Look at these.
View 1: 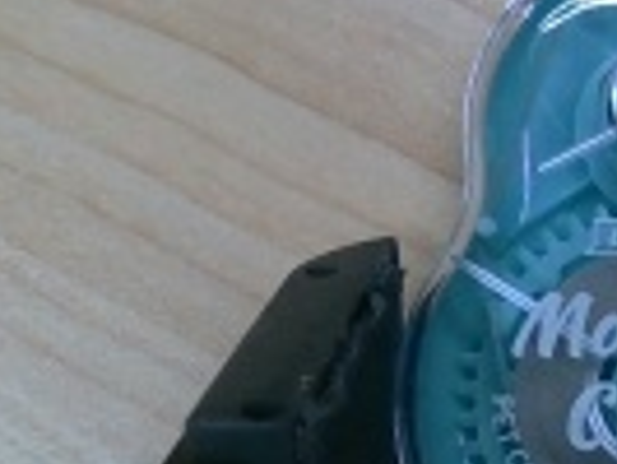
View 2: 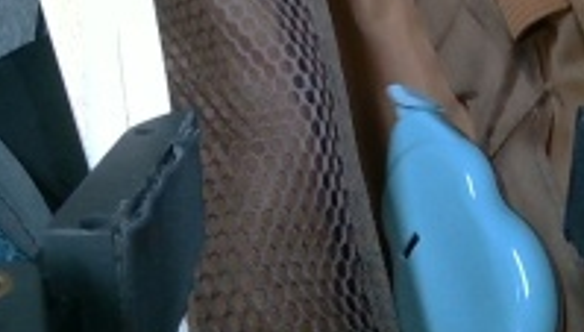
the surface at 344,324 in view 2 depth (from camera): 142 mm
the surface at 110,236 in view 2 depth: 66 mm
